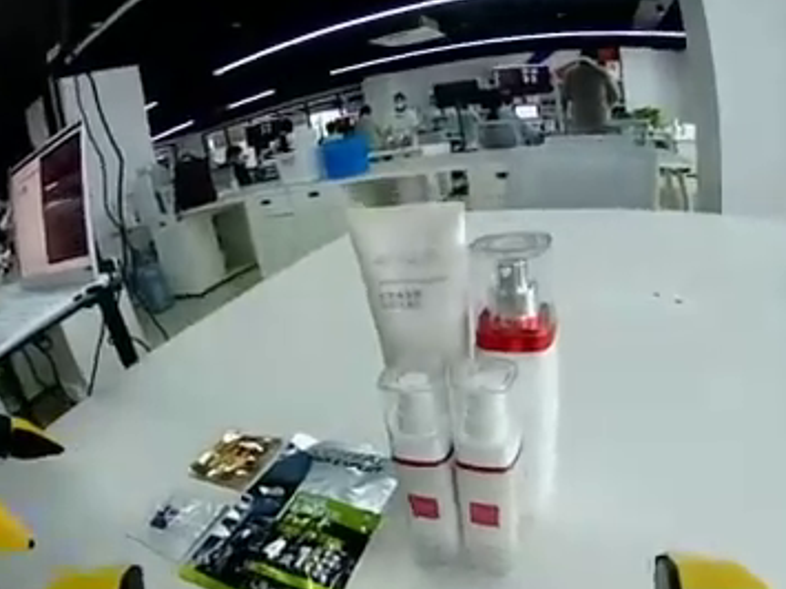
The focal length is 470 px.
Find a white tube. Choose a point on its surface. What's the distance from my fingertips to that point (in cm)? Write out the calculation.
Where the fingertips would meet: at (436, 549), depth ≈ 12.8 cm
White tube: at (408, 244), depth ≈ 22.1 cm
Forward = object depth − fingertip depth = 22.1 − 12.8 = 9.3 cm
Right of the fingertips ≈ -0.6 cm
Down from the fingertips ≈ -11.1 cm
Total distance = √(forward² + right² + down²) = √(9.3² + (-0.6)² + (-11.1)²) = 14.5 cm
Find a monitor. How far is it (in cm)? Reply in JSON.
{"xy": [54, 240], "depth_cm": 58.1}
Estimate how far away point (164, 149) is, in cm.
467.9
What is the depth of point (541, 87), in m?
4.061
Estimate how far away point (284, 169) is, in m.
2.904
